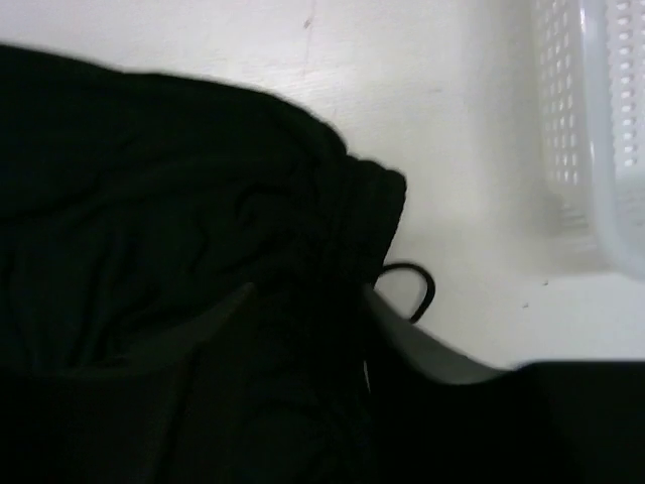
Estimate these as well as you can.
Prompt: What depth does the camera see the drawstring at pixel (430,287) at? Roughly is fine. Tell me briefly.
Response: The estimated depth of the drawstring at pixel (430,287) from the camera is 11 inches.

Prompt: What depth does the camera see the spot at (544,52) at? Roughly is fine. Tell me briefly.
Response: The estimated depth of the spot at (544,52) from the camera is 10 inches.

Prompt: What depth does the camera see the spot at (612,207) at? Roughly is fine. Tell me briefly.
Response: The estimated depth of the spot at (612,207) from the camera is 7 inches.

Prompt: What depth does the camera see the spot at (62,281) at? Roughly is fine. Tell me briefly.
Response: The estimated depth of the spot at (62,281) from the camera is 11 inches.

